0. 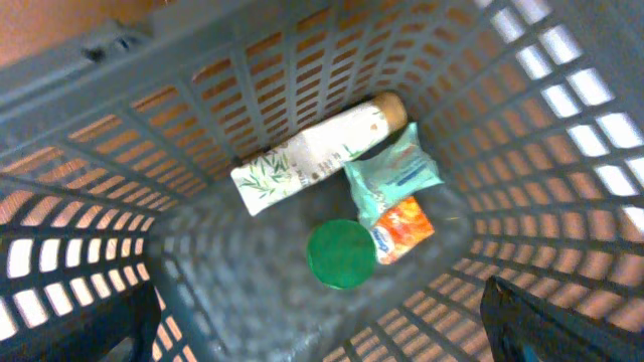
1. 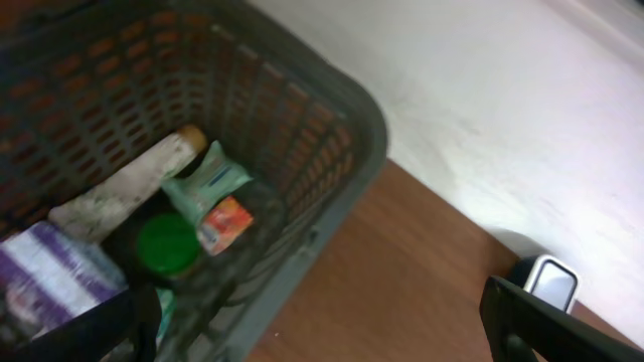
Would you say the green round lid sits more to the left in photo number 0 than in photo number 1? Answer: No
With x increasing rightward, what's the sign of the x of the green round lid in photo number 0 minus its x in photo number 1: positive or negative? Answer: Positive
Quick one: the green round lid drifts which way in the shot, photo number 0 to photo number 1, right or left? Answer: Left
